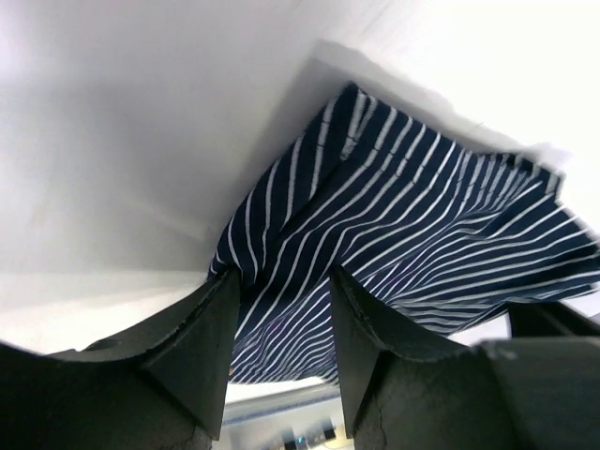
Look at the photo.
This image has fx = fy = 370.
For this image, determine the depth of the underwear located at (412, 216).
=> 0.145 m
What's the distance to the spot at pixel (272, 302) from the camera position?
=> 0.164 m
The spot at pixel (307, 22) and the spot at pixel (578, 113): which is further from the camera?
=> the spot at pixel (578, 113)
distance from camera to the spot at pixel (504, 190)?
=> 0.153 m
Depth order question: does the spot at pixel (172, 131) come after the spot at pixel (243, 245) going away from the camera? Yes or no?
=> no
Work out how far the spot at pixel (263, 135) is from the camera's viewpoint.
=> 0.099 m
